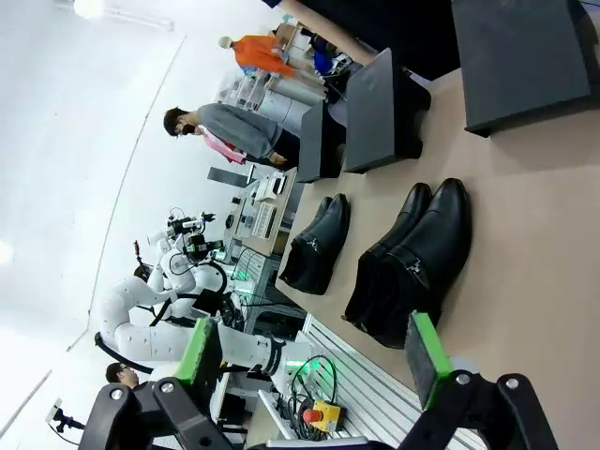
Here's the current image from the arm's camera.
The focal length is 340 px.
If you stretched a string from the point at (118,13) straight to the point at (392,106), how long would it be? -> 623 cm
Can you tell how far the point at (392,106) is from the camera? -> 63 cm
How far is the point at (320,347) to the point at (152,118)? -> 481 cm
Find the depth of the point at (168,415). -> 8 cm
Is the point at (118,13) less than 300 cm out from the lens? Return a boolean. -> false
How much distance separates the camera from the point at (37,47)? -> 387 cm
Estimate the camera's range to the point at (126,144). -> 451 cm
